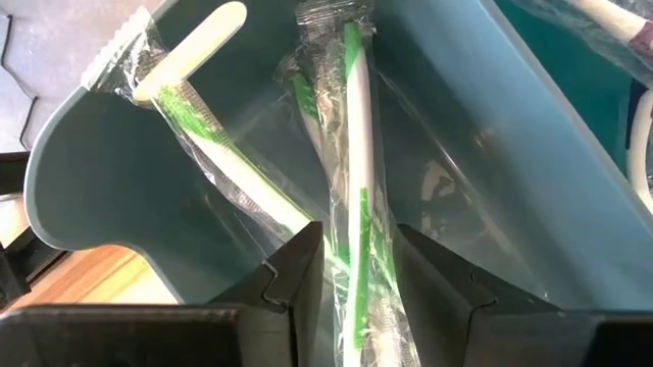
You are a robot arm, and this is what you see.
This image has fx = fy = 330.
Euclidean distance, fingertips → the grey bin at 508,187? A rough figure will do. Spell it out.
three inches

